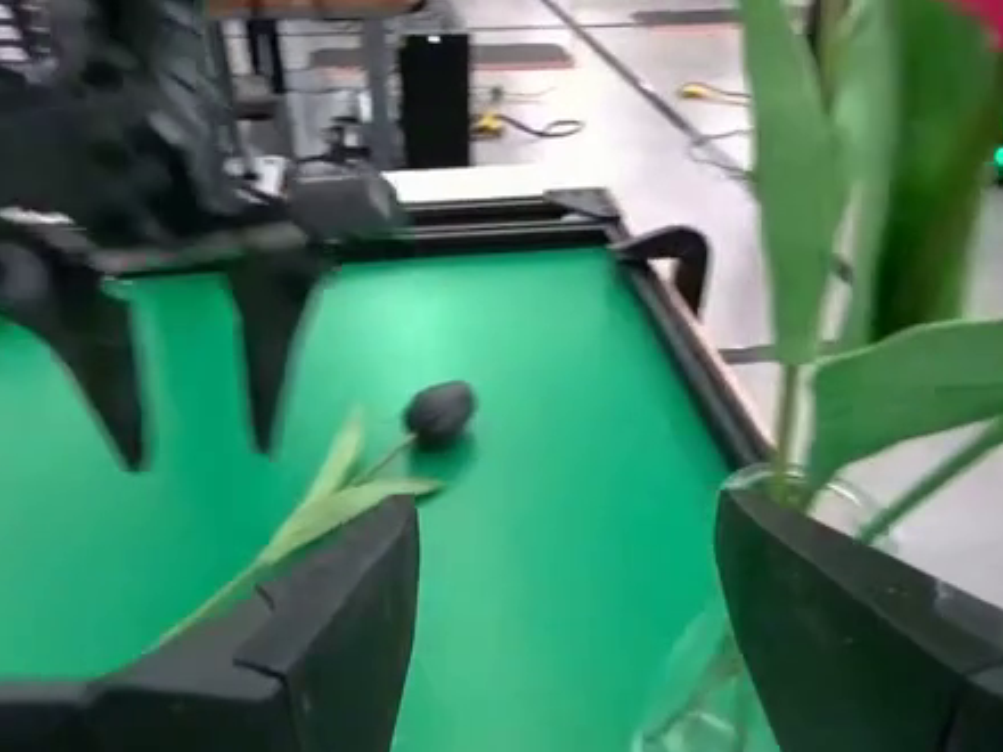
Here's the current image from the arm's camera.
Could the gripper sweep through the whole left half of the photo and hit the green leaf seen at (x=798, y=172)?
no
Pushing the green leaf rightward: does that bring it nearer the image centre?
no
